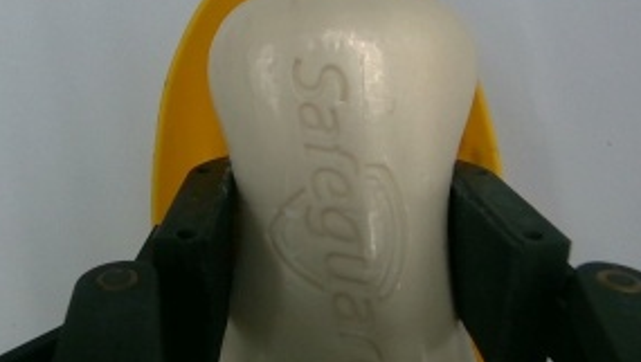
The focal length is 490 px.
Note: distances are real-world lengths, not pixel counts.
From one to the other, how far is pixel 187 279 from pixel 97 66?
114 mm

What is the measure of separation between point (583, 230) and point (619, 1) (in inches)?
3.04

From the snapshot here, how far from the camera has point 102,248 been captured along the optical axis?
154mm

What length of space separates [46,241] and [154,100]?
5.7cm

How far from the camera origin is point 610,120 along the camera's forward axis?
0.537 ft

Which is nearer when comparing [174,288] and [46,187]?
[174,288]

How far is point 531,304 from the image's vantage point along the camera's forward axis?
0.232ft

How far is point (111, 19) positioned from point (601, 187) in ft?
0.555

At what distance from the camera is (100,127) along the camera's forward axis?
0.507ft

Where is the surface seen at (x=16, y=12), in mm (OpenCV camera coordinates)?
(-101, -56, 154)

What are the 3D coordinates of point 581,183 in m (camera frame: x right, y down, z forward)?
(0.084, 0.001, 0.162)

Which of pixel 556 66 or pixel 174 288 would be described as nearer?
pixel 174 288

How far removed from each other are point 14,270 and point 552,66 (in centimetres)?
18.7

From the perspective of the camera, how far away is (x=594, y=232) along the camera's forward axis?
16.2 cm

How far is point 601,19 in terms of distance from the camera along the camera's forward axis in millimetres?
165

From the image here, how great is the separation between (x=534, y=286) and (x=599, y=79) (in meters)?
0.122

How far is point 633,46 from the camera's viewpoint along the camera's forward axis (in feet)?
0.541

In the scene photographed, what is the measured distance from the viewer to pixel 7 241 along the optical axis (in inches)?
5.98

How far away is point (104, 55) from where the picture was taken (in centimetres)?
15.5

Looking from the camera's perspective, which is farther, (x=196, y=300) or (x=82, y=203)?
(x=82, y=203)

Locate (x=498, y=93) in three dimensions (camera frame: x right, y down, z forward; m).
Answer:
(0.058, -0.029, 0.162)
